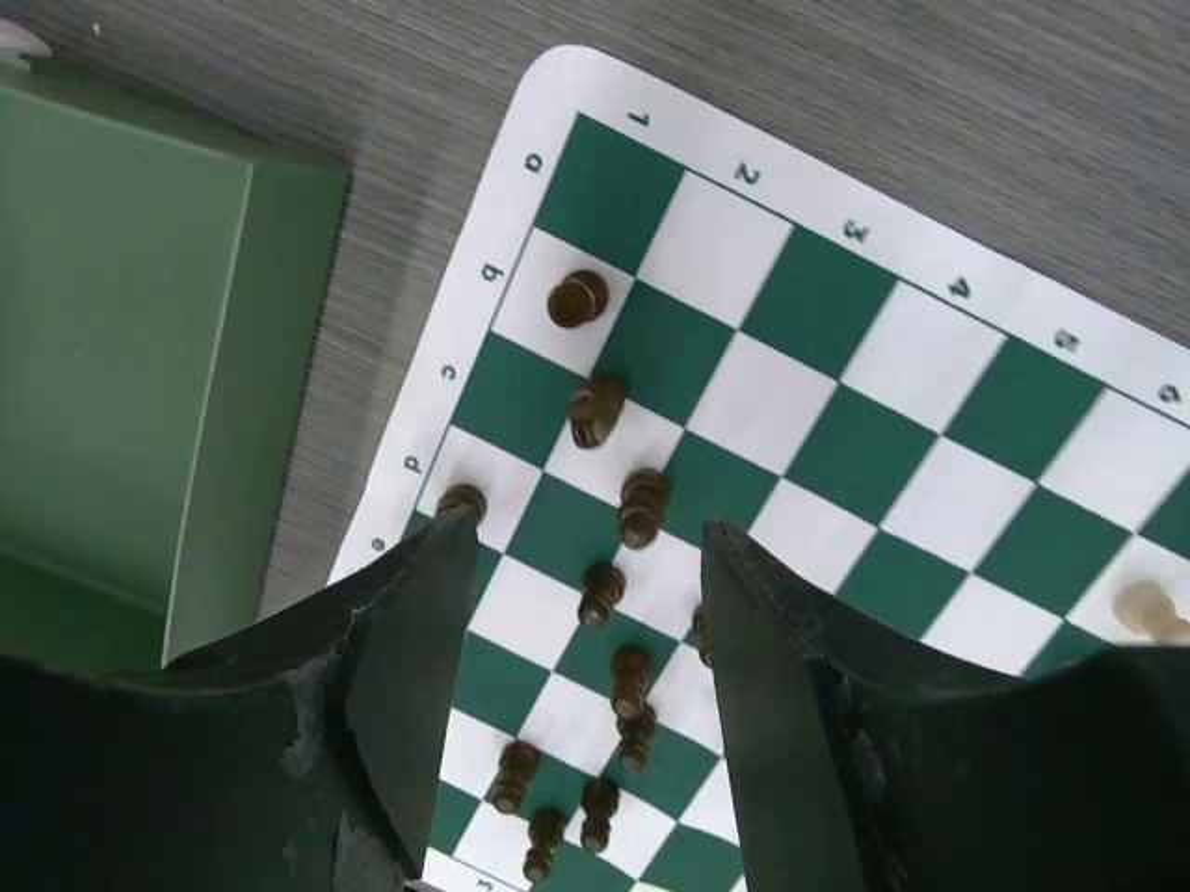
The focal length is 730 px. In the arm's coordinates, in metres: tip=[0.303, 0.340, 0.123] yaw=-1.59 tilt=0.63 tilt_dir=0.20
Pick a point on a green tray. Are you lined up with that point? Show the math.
Green tray: pixel (168, 240)
Going straight down, the gripper lands at: (635, 421)
Offset right in the image ≈ -0.163 m
Offset up in the image ≈ 0.058 m
Image right, in the arm's axes = (cos(yaw), sin(yaw)) = (cos(-1.59), sin(-1.59)) = (-0.019, -1.000)
Image up, in the arm's axes = (-sin(yaw), cos(yaw)) = (1.000, -0.019)
Move = offset right · image right + offset up · image up = -0.163 · (-0.019, -1.000) + 0.058 · (1.000, -0.019) = (0.061, 0.162) m
Goal = tip + move = (0.303, 0.340) + (0.061, 0.162) = (0.364, 0.502) m
Length of the move = √(0.061² + 0.162²) = 0.173 m
Lined up (within 0.02 m)? 0.173 ≥ 0.02, so no
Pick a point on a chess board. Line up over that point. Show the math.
Chess board: pixel (939, 432)
Going straight down, the gripper lands at: (635, 421)
Offset right in the image ≈ 0.099 m
Offset up in the image ≈ 0.000 m
Image right, in the arm's axes = (cos(yaw), sin(yaw)) = (cos(-1.59), sin(-1.59)) = (-0.019, -1.000)
Image up, in the arm's axes = (-sin(yaw), cos(yaw)) = (1.000, -0.019)
Move = offset right · image right + offset up · image up = 0.099 · (-0.019, -1.000) + 0.000 · (1.000, -0.019) = (-0.002, -0.099) m
Goal = tip + move = (0.303, 0.340) + (-0.002, -0.099) = (0.301, 0.241) m
Length of the move = √((-0.002)² + (-0.099)²) = 0.099 m
Lined up to begin with (within 0.02 m)? 0.099 ≥ 0.02, so no
